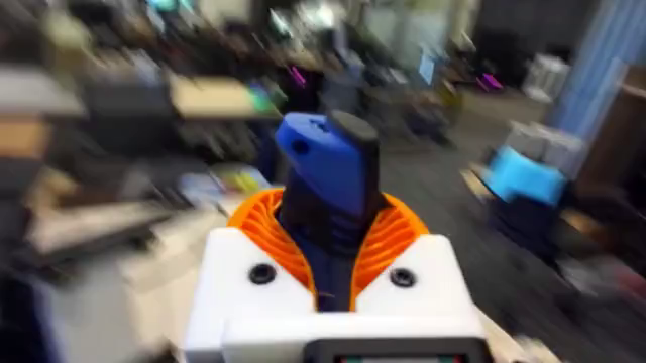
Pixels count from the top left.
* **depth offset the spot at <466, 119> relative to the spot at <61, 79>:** 4.54 metres
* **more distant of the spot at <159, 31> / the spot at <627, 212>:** the spot at <159, 31>
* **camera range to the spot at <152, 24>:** 3.64 metres
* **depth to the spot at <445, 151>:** 5.01 metres
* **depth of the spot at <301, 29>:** 4.22 metres
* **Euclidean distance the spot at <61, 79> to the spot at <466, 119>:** 6.15 metres
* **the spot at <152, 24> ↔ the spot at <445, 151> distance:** 3.78 metres
